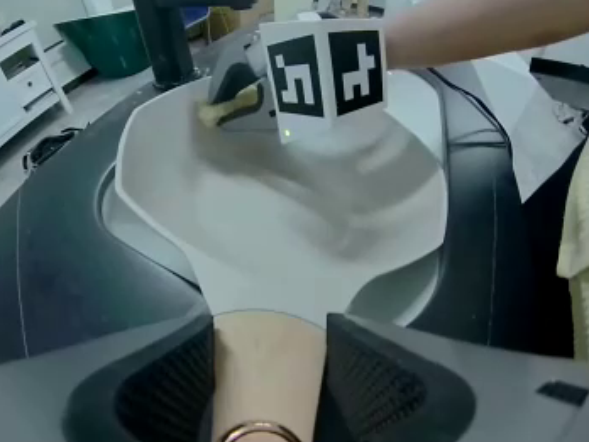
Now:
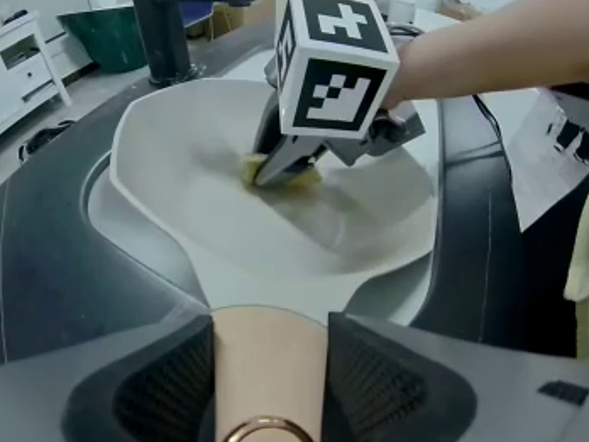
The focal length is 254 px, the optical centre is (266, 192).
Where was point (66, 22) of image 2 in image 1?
[64, 30]
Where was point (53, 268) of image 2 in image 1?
[71, 273]
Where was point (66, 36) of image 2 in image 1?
[64, 44]
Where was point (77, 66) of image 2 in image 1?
[76, 73]
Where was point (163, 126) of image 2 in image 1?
[170, 130]
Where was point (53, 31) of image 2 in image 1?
[51, 39]
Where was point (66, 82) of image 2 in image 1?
[67, 89]
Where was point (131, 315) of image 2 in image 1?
[151, 316]
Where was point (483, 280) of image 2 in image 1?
[489, 267]
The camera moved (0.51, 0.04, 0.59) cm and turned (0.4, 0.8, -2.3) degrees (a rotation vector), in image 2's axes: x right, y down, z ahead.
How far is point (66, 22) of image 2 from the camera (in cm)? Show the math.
In image 1: (64, 30)
Lens distortion: too large to triangulate
Depth ~ 160.5 cm
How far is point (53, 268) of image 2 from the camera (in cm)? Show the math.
In image 1: (71, 273)
Lens distortion: too large to triangulate
Depth ~ 15.4 cm
